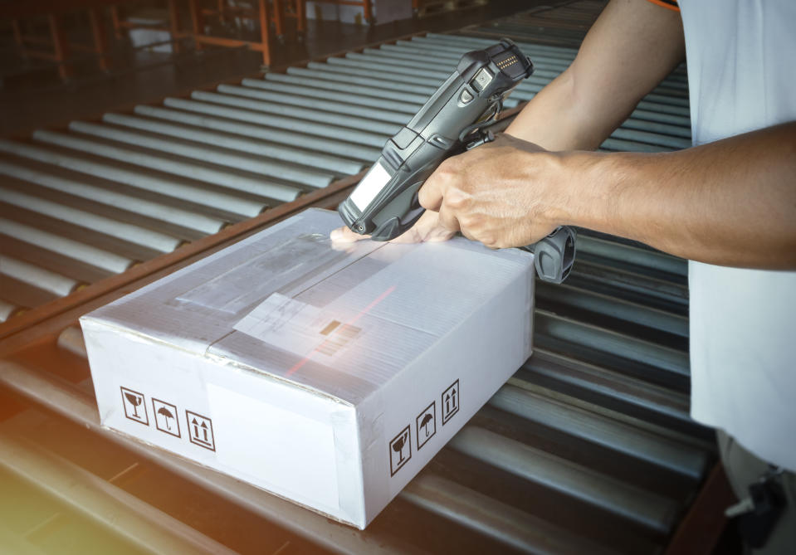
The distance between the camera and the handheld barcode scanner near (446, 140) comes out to 82.9 centimetres.
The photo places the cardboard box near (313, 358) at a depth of 76.3 centimetres.
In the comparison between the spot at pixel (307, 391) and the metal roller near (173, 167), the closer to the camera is the spot at pixel (307, 391).
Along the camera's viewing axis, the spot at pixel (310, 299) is 83.0 centimetres out.
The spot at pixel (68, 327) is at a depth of 101.9 centimetres.
